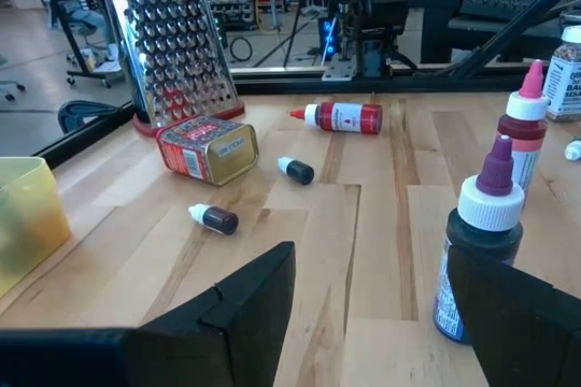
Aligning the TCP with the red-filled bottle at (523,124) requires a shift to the right.
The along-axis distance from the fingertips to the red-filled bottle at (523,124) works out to 163 mm.
